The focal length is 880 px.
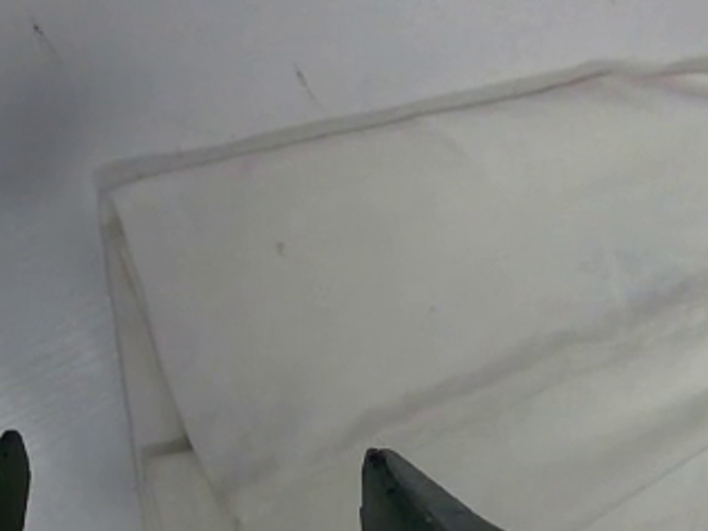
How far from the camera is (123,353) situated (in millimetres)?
286

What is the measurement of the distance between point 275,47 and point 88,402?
0.436ft

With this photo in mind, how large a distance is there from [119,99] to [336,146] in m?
0.075

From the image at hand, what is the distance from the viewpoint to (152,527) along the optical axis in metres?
0.301

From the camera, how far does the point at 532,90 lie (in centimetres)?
34.3

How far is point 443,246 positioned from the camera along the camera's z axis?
32.6 centimetres

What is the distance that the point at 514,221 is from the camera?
33.7 centimetres

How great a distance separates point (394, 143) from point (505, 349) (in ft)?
0.303

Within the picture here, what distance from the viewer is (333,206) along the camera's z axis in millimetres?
308

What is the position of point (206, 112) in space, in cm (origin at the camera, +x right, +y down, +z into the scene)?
(-4.8, -4.9, 28.6)

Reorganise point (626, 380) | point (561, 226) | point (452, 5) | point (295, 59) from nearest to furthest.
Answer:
point (295, 59) < point (452, 5) < point (561, 226) < point (626, 380)

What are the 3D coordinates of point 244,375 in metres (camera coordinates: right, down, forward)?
(-0.039, 0.039, 0.307)

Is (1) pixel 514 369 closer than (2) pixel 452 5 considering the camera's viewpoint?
No

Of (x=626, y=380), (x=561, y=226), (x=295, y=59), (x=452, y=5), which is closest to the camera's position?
(x=295, y=59)

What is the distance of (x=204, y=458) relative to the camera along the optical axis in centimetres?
30.5

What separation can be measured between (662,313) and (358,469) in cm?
14.1

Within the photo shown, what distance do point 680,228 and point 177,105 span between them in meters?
0.207

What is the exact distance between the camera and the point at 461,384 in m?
0.344

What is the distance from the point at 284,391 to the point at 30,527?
4.00 inches

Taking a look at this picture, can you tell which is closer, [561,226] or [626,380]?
[561,226]

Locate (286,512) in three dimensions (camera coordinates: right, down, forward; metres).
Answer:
(-0.025, 0.094, 0.325)

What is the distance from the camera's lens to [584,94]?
13.61 inches

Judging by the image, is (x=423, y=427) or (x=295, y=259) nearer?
(x=295, y=259)
